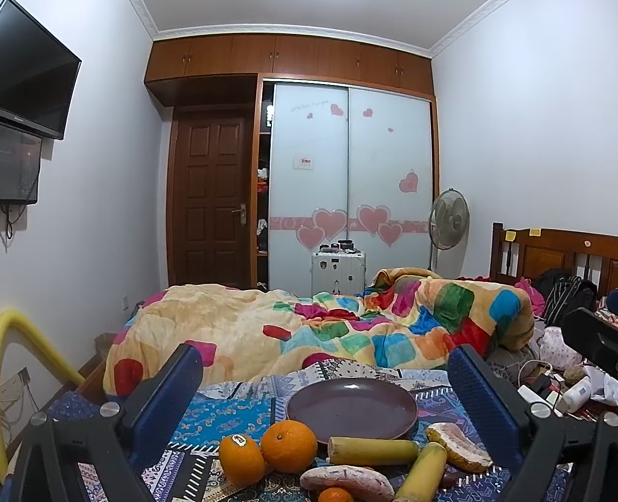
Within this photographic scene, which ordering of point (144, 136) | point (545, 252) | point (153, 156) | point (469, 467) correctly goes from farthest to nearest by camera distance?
point (153, 156), point (144, 136), point (545, 252), point (469, 467)

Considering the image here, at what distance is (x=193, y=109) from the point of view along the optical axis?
2609mm

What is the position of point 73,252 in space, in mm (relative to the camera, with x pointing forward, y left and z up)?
(1251, 1301, 6)

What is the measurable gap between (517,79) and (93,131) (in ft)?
8.560

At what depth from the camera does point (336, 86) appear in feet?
7.208

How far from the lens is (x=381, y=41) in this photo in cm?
211.8

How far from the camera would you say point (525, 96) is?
123.2 centimetres

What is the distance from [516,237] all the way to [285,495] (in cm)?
176.0

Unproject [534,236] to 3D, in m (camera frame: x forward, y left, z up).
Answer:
(1.293, -1.236, 0.092)

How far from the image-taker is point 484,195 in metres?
1.762

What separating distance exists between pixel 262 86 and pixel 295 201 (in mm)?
988

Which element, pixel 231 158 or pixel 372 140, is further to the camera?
pixel 231 158

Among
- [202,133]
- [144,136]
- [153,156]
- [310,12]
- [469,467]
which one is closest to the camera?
[469,467]

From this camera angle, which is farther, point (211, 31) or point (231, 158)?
point (231, 158)

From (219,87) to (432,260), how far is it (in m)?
2.352

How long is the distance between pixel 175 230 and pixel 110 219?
3.264 ft

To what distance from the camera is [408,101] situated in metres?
2.271

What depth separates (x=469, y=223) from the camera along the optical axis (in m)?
1.967

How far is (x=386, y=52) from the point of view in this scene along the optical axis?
85.54 inches

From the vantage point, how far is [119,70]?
1478 millimetres

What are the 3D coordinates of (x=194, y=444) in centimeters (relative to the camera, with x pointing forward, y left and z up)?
(31.8, 15.9, -25.9)

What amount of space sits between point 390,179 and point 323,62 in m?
1.149
